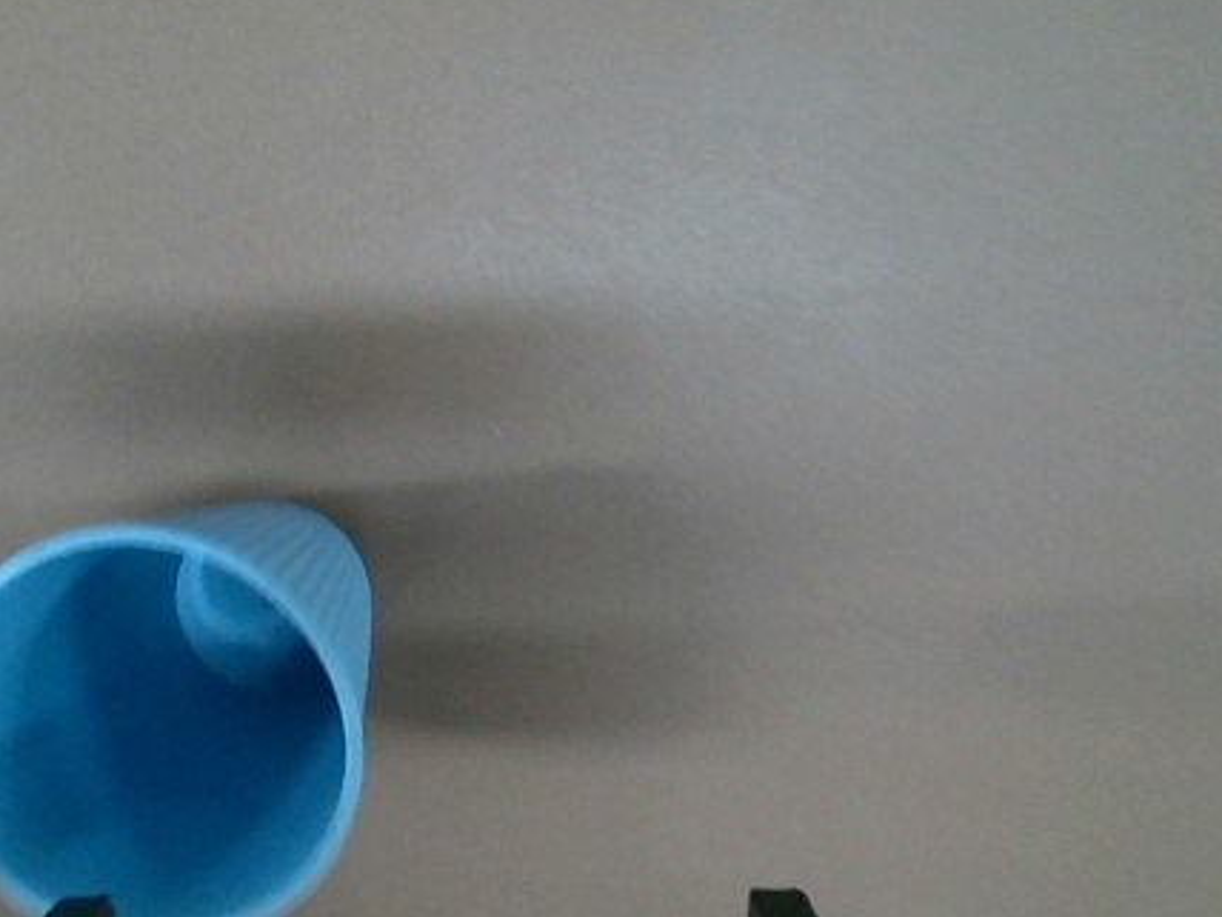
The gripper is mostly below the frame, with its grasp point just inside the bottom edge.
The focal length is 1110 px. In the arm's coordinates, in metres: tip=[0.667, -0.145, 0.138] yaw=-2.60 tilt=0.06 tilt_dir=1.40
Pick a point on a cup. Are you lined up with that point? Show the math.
Cup: at (147, 732)
Going straight down, the gripper lands at: (485, 637)
Gap right in the picture ≈ -0.082 m
Gap up in the picture ≈ -0.012 m
Picture right, in the arm's axes = (cos(yaw), sin(yaw)) = (cos(-2.60), sin(-2.60)) = (-0.857, -0.516)
Picture up, in the arm's axes = (-sin(yaw), cos(yaw)) = (0.516, -0.857)
Move = gap right × picture right + gap up × picture up = -0.082 × (-0.857, -0.516) + (-0.012) × (0.516, -0.857) = (0.064, 0.053) m
Target = tip + move = (0.667, -0.145) + (0.064, 0.053) = (0.731, -0.092) m
Length of the move = √(0.064² + 0.053²) = 0.083 m
Lined up (within 0.02 m)? 0.083 ≥ 0.02, so no
